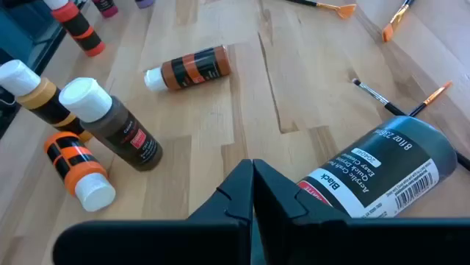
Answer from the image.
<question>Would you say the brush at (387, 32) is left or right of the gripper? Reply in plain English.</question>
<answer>From what I can see, right.</answer>
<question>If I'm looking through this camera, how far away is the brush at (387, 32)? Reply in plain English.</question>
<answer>It's 254 millimetres away.</answer>
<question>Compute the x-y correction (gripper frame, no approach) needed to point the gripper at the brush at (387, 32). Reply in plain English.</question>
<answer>The gripper should go 155 millimetres to the right and 64 millimetres up.</answer>
